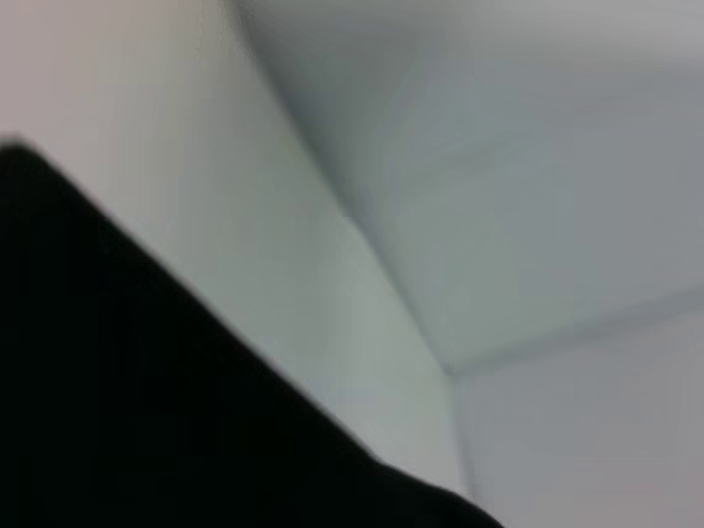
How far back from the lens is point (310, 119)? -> 90.2 cm
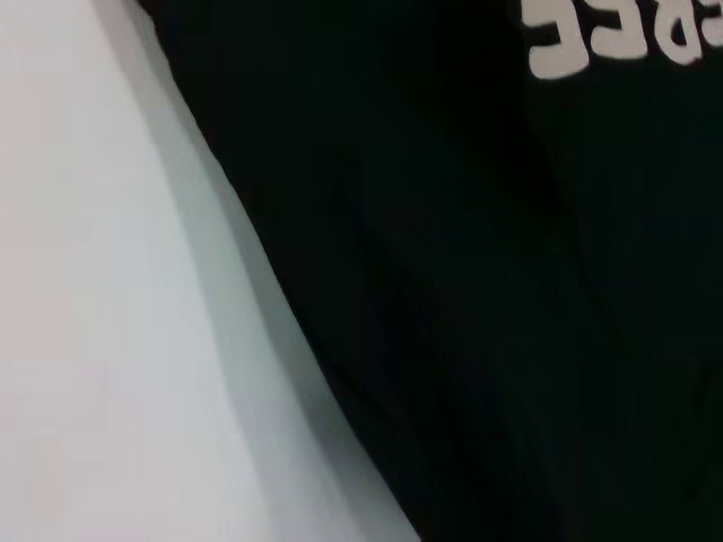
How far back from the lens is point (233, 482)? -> 18.9 cm
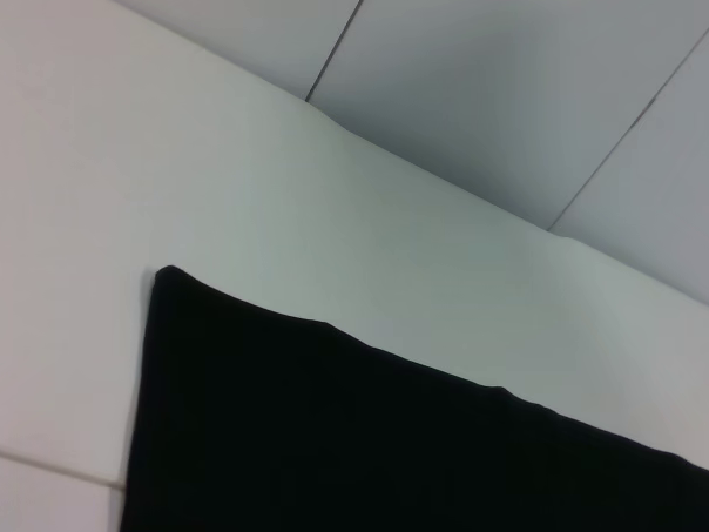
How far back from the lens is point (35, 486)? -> 26.4 cm
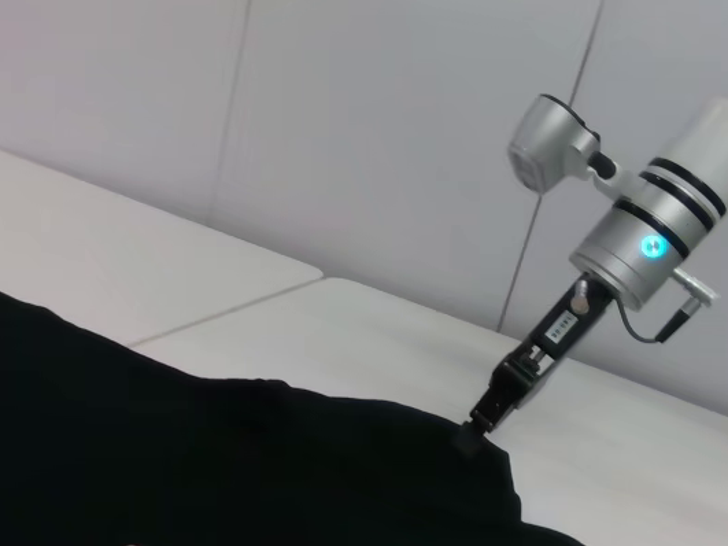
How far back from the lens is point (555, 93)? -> 81.2 cm
